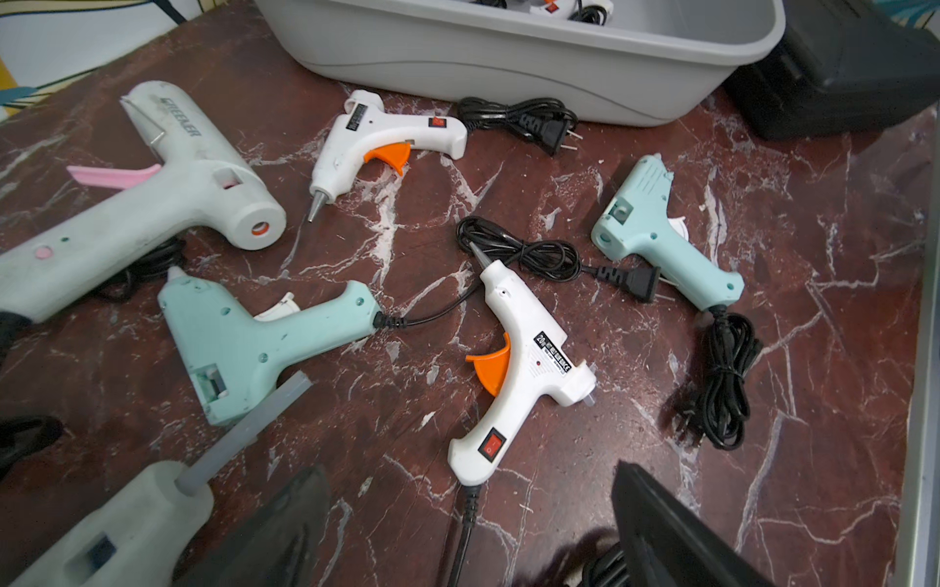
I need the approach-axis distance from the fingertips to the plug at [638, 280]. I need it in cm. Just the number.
16.8
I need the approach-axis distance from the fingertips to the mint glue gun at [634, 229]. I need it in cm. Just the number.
18.9
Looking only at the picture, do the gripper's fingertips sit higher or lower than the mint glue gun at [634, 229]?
lower
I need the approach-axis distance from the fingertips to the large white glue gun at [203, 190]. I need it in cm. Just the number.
15.7
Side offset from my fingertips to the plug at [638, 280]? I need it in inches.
right 5.1
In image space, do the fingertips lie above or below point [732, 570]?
above
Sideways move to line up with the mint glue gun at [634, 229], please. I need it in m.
right 0.130
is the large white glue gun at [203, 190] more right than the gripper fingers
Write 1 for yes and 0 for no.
0
